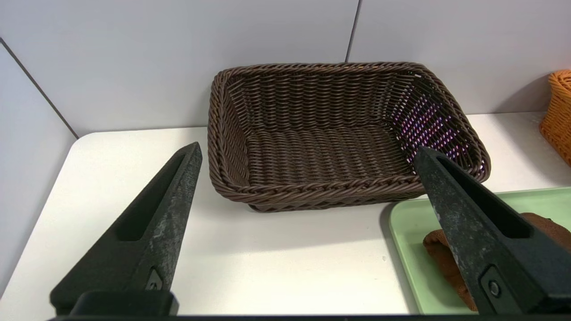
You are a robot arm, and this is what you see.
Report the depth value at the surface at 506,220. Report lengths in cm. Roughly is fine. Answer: Approx. 8 cm
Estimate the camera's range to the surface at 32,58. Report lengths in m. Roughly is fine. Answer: Approx. 0.34 m
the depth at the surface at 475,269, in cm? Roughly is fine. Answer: Approx. 8 cm
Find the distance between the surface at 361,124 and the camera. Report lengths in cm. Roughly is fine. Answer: Approx. 45 cm
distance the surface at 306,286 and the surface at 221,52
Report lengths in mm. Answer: Approx. 295 mm
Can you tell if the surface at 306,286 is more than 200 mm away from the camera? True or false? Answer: True
